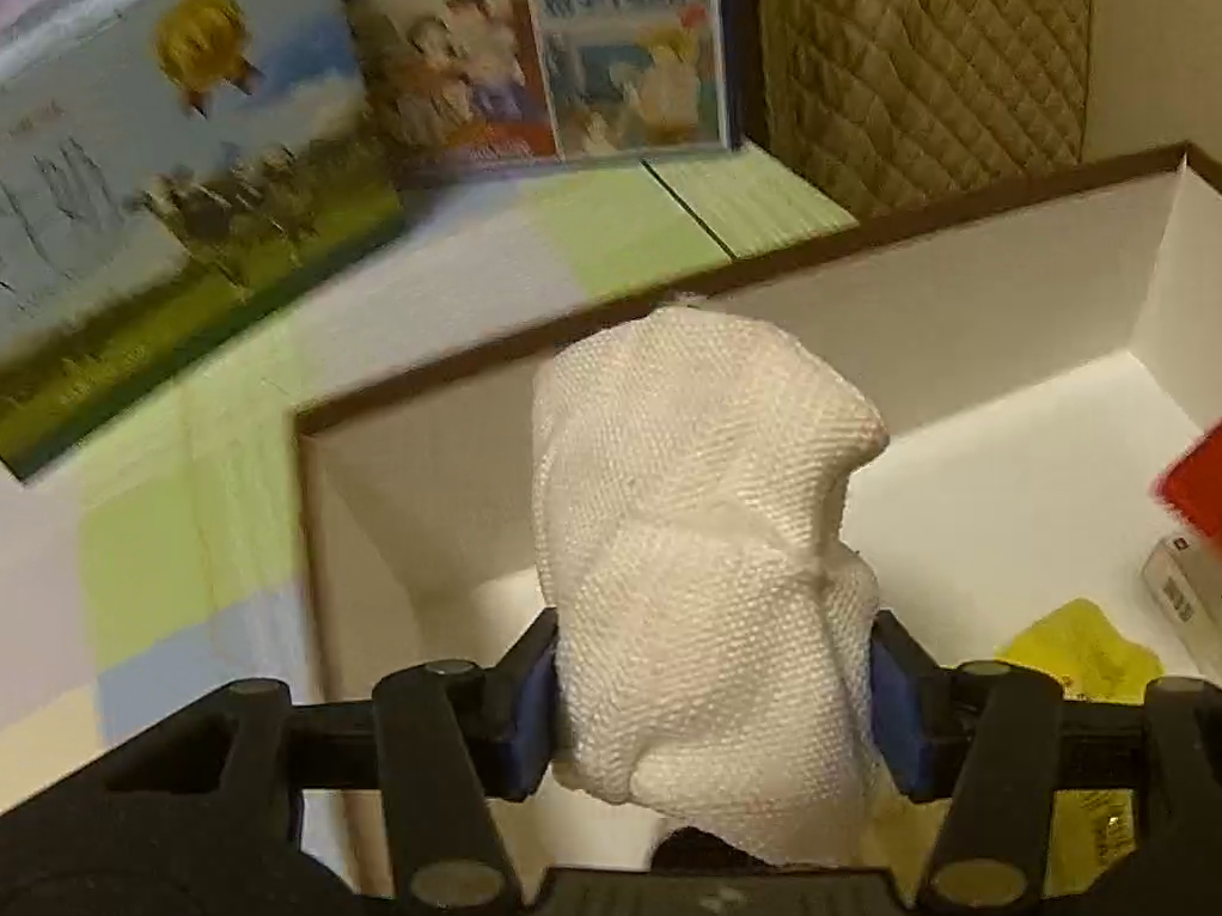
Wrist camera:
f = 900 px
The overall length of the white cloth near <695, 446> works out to 0.077 meters.
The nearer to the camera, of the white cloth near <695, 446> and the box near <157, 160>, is the white cloth.
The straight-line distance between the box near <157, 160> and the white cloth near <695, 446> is 0.370 meters.
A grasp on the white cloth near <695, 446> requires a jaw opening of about 0.053 meters.
